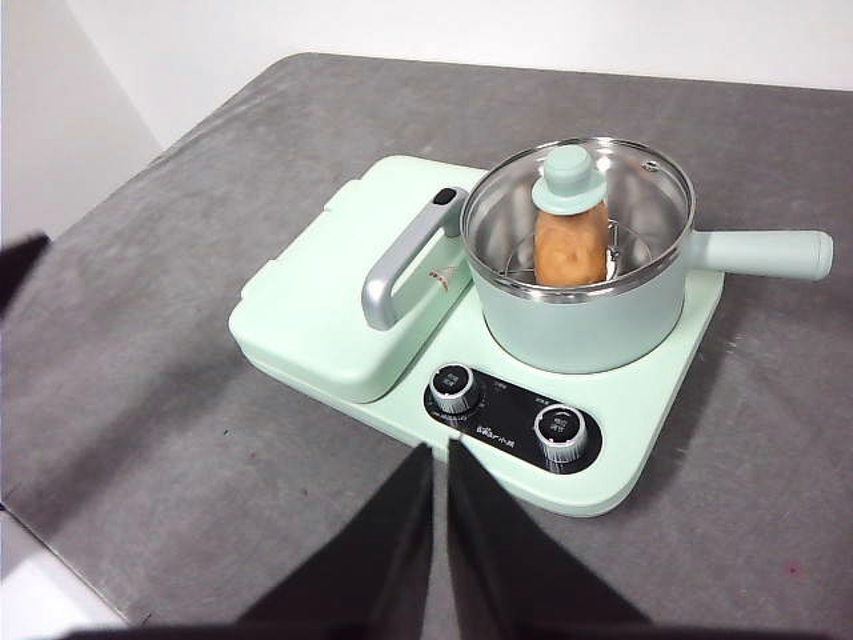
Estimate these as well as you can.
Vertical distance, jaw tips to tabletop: 12.3 inches
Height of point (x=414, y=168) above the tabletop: 3.5 inches
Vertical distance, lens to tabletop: 16.6 inches
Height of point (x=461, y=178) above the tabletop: 3.6 inches
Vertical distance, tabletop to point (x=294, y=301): 3.5 inches
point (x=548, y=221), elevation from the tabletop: 5.7 inches
